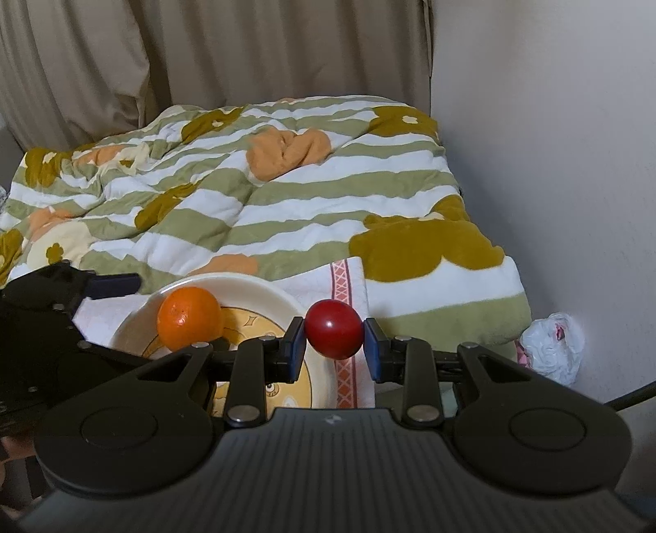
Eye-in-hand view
Looking at this photo, what's the depth of the wall seen at <554, 144>? Roughly is fine.
Answer:
45cm.
Looking at this photo, what's the depth of the white plastic bag seen at <552, 347>? Roughly is fine.
Answer:
45cm.
Looking at this photo, what's the depth of the green-striped flowered quilt seen at <267, 181>? Roughly is fine.
Answer:
71cm.
Looking at this photo, what's the depth of the orange seen at <190, 319>? Roughly is fine.
Answer:
21cm.
Looking at this photo, what's the depth of the small red fruit seen at <334, 334>? Roughly is fine.
Answer:
13cm.
Looking at this photo, what's the depth of the spot at <243, 382>? Roughly is fine.
Answer:
7cm.
Which is closer to where the photo was taken from, the spot at <274, 345> or the spot at <375, 209>?
Answer:
The spot at <274, 345>.
how far apart the spot at <375, 209> and the green-striped flowered quilt seen at <267, 181>
Roughly is fine.
Answer:
28cm.
